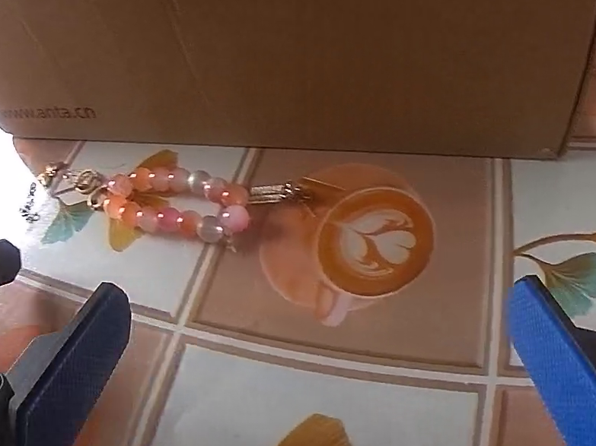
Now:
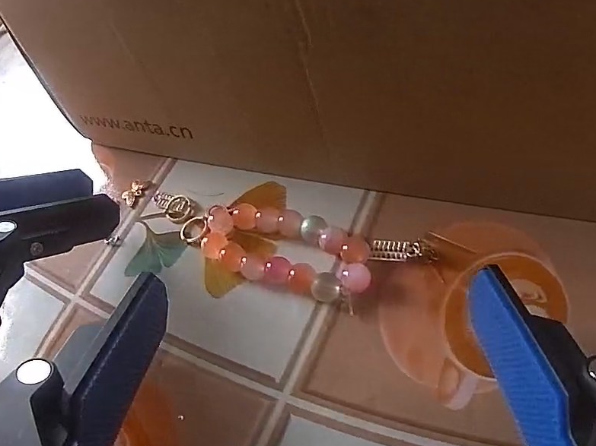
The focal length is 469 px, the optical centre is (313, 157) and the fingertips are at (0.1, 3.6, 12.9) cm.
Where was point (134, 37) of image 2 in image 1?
[39, 27]
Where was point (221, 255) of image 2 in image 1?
[121, 214]
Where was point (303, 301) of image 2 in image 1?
[193, 244]
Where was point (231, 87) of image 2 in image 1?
[120, 63]
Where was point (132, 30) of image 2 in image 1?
[38, 20]
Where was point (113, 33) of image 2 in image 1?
[22, 25]
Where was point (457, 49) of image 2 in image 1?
[297, 5]
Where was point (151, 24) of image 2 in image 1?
[53, 13]
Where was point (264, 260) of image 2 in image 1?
[157, 212]
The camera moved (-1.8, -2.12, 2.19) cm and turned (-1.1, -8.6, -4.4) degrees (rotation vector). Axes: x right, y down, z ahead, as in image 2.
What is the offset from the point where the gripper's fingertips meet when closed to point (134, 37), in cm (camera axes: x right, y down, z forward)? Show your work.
In image 1: (39, 27)
Lens distortion: too large to triangulate
Depth by eye: about 15.5 cm
Right of the camera: about -6.4 cm
Down from the camera: about -4.3 cm
Offset = (right, down, depth) - fingertips = (-6.4, -4.3, 15.5) - (0.1, 3.6, 12.9) = (-6.5, -7.9, 2.6) cm
Between the fingers? no
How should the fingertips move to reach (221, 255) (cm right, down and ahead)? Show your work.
In image 1: (121, 214)
Lens distortion: significant, but it mostly cancels in the depth
Corrected for the turn = (121, 214) rotated by (1.1, 8.6, 4.4) degrees = (196, 191)
Disparity in y = 191 - 255 = -64 px
Pixels from centre = 191 - 157 = 34 px
Depth = (focal length * move down - pixels from centre * move ahead) / disparity = (469 * (-2.12) - 34 * 2.19) / (-64) = (-994.28 - 74.46) / (-64) = -1068.74 / (-64) = 16.7 cm
Right of the camera: about -3.4 cm
Down from the camera: about 3.6 cm
Offset = (right, down, depth) - fingertips = (-3.4, 3.6, 16.7) - (0.1, 3.6, 12.9) = (-3.5, 0.0, 3.8) cm
Between the fingers? no
